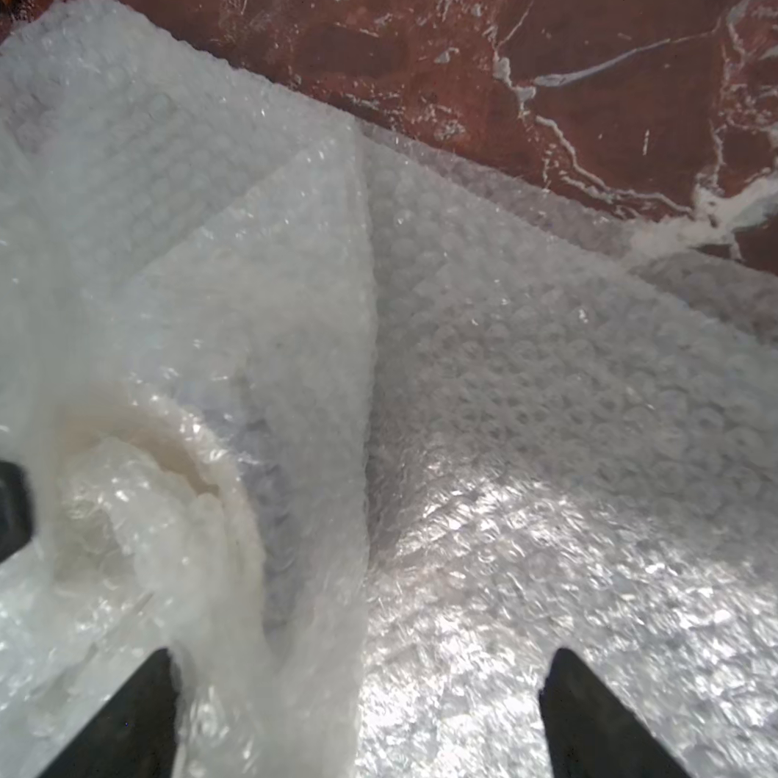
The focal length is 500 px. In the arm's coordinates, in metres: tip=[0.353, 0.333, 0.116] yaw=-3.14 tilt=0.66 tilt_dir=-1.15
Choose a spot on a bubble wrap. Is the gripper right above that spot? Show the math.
Bubble wrap: at (702, 477)
Going straight down, the gripper lands at: (440, 570)
Error right in the picture ≈ 0.087 m
Error up in the picture ≈ 0.034 m
Picture right, in the arm's axes = (cos(yaw), sin(yaw)) = (cos(-3.14), sin(-3.14)) = (-1.000, -0.002)
Picture up, in the arm's axes = (-sin(yaw), cos(yaw)) = (0.002, -1.000)
Move = error right × picture right + error up × picture up = 0.087 × (-1.000, -0.002) + 0.034 × (0.002, -1.000) = (-0.087, -0.034) m
New position = tip + move = (0.353, 0.333) + (-0.087, -0.034) = (0.266, 0.299) m
Length of the move = √((-0.087)² + (-0.034)²) = 0.093 m
Lined up (within 0.02 m)? 0.093 ≥ 0.02, so no
